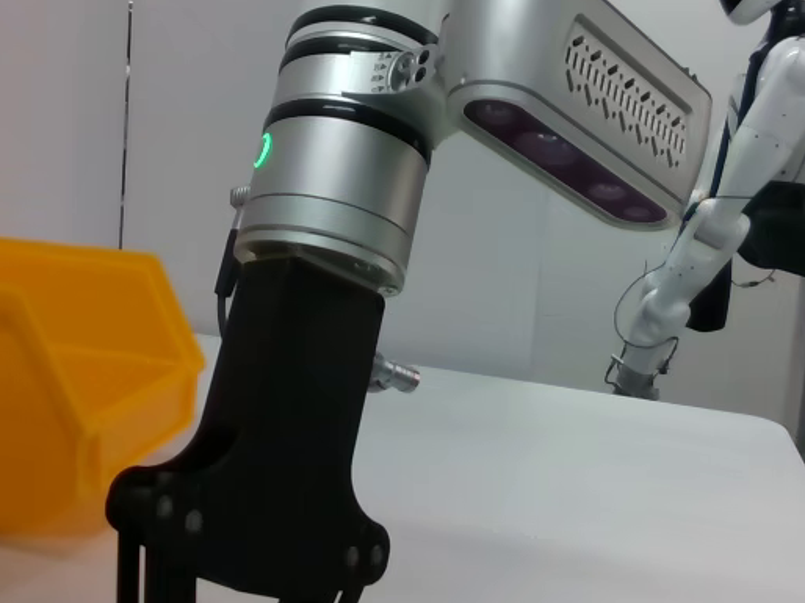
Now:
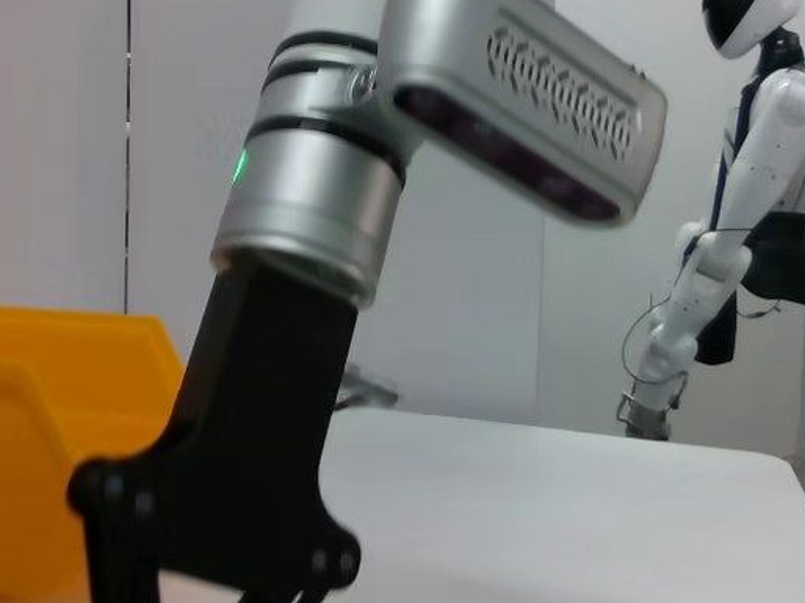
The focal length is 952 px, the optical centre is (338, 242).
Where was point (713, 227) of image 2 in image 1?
[713, 194]
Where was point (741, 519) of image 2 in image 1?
[738, 481]
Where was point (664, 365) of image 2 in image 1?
[656, 330]
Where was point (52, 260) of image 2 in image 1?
[47, 195]
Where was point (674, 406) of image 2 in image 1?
[662, 371]
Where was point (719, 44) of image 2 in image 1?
[729, 9]
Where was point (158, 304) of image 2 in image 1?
[154, 246]
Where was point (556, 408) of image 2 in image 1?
[545, 369]
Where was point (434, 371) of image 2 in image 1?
[431, 324]
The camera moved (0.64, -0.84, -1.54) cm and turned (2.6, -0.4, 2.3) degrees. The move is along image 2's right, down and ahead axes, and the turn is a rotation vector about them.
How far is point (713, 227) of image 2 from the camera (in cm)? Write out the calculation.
In image 1: (713, 194)
Lens distortion: small
With the camera's turn undone = (713, 194) rotated by (-2.6, 0.4, -2.3) degrees = (719, 222)
Parallax in x = 719 − 713 = 6 px, too small to triangulate
Depth by eye ≈ 196.1 cm
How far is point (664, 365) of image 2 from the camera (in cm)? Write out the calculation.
In image 1: (656, 330)
Lens distortion: small
With the camera's turn undone = (656, 330) rotated by (-2.6, 0.4, -2.3) degrees = (669, 361)
Parallax in x = 669 − 664 = 5 px, too small to triangulate
Depth by eye ≈ 190.3 cm
